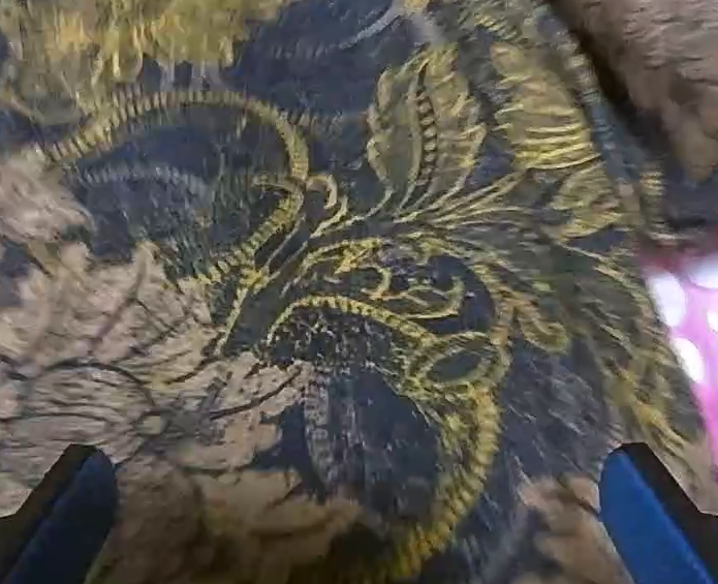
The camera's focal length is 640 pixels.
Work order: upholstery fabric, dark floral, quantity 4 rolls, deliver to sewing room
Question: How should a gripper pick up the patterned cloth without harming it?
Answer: Pinch a loose fold gently and lift slowly so the fabric doesn't snag or tear.

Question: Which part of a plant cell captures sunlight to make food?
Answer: The chloroplast

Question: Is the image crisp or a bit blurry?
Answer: A bit blurry, especially toward the edges

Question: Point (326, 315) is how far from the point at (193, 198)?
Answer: around 4.9 centimeters

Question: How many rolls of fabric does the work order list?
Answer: The work order lists 4 rolls of fabric.

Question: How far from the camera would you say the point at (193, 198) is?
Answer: around 16.4 centimeters

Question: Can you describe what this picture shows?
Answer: It is a close-up of dark fabric with a yellow and beige pattern of leaves, flowers and scrolls, with two blue and black gripper fingertips at the bottom corners.

